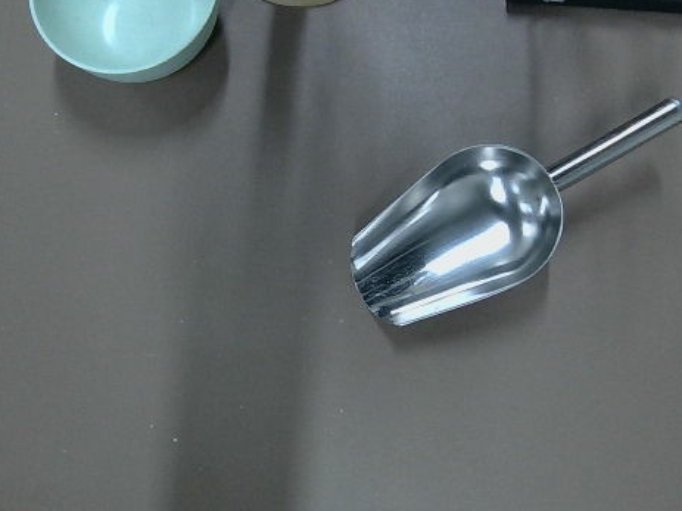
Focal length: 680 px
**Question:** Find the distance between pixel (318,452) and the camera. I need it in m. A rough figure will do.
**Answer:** ~0.47 m

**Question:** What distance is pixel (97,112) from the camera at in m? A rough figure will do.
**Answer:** ~0.52 m

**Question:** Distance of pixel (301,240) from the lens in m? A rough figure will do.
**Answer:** ~0.49 m

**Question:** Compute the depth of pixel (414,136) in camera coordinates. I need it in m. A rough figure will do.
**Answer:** ~0.50 m

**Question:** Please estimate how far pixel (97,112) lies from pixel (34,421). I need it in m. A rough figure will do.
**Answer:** ~0.23 m

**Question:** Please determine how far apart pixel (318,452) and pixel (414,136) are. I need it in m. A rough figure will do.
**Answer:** ~0.24 m

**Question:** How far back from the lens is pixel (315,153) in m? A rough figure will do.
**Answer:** ~0.51 m

